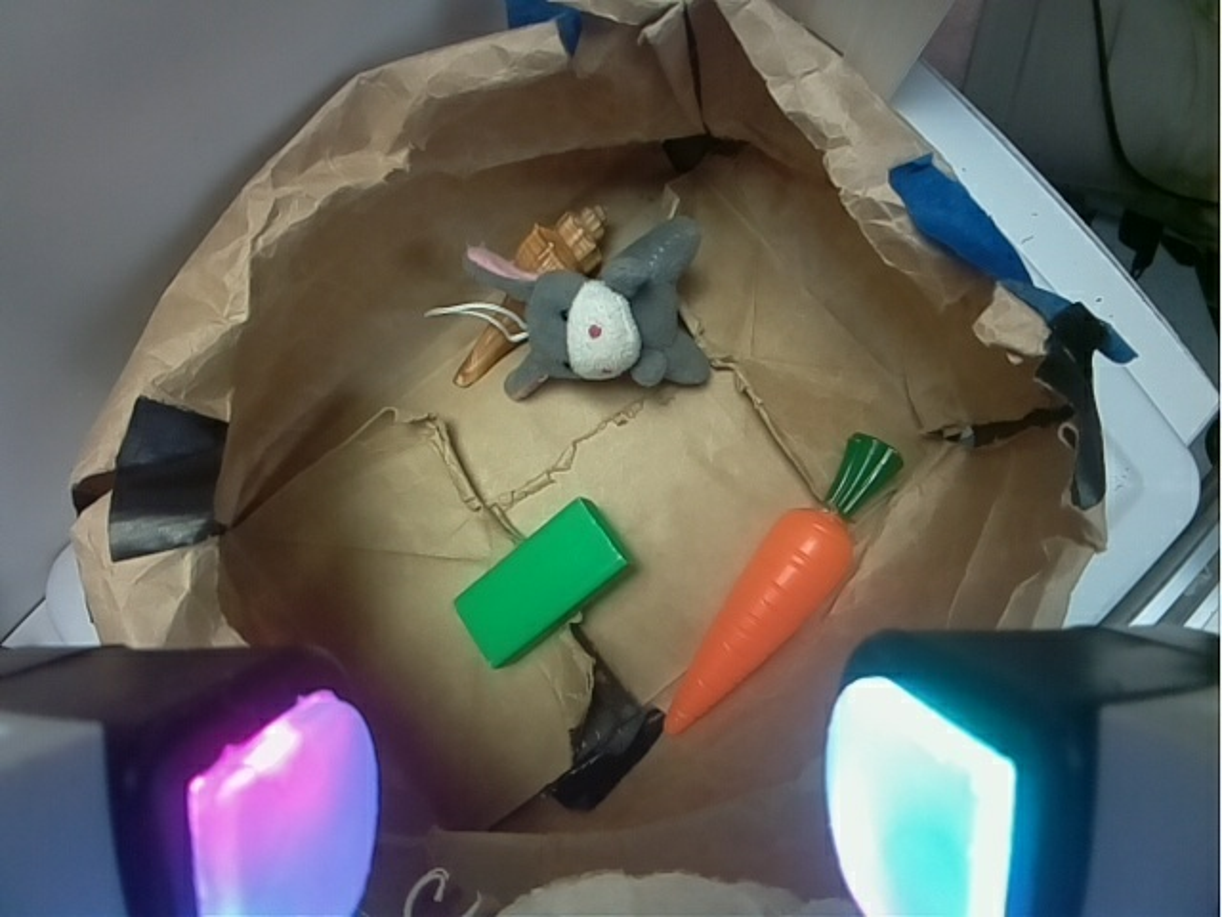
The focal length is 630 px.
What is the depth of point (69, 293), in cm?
17.8
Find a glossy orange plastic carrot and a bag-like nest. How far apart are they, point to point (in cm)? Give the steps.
Glossy orange plastic carrot: at (772, 597), depth: about 22.0 cm
Bag-like nest: at (308, 251), depth: about 18.6 cm
Difference across the image: about 18.6 cm
Depth difference = 22.0 - 18.6 = 3.4 cm
Distance = sqrt(difference across the image^2 + depth difference^2) = sqrt(18.6^2 + 3.4^2) = 18.9 cm
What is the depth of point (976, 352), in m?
0.204
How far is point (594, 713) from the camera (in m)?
0.230
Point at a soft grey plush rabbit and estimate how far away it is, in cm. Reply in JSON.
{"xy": [608, 327], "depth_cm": 20.4}
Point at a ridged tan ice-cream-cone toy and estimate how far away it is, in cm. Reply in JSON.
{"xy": [560, 241], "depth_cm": 23.5}
